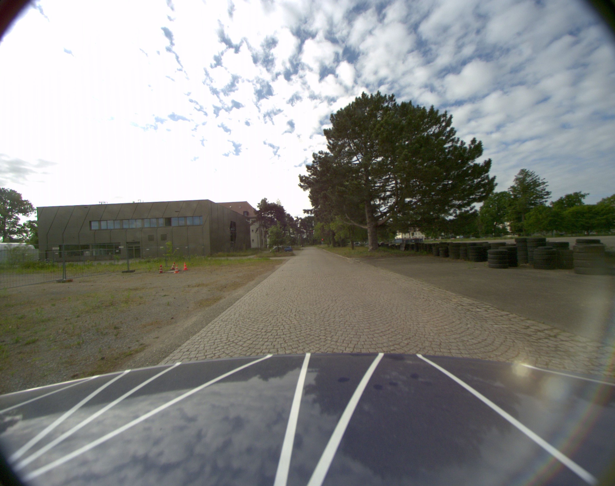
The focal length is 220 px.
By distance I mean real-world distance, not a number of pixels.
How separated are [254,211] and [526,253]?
70.2 meters

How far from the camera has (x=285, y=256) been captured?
3110 cm

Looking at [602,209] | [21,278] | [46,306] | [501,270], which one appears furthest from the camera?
[602,209]

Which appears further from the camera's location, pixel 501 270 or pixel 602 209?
pixel 602 209

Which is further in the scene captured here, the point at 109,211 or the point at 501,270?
the point at 109,211

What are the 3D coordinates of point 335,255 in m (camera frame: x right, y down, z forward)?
(3.83, 1.40, 30.75)

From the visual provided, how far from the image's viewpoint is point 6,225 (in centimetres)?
5820

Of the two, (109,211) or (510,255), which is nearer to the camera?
(510,255)

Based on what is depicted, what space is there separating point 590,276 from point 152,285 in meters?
17.2

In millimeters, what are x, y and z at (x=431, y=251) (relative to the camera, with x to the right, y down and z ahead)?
(12493, 579, 21926)

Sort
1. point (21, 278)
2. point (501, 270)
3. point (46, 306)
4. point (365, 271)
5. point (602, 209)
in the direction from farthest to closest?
1. point (602, 209)
2. point (21, 278)
3. point (365, 271)
4. point (501, 270)
5. point (46, 306)

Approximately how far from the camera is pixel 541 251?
9.74 meters

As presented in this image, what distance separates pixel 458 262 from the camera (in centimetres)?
1486

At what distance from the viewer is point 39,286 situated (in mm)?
11226

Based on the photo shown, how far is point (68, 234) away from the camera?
3809 cm

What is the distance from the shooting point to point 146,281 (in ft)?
38.0

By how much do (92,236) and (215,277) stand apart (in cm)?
4204

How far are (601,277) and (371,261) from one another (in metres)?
11.0

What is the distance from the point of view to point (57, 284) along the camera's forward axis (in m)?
11.2

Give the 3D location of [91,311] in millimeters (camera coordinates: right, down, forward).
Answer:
(-6171, 1872, 6137)

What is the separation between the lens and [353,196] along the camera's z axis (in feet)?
63.1

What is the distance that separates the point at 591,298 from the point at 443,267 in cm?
672

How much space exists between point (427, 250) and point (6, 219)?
333 feet
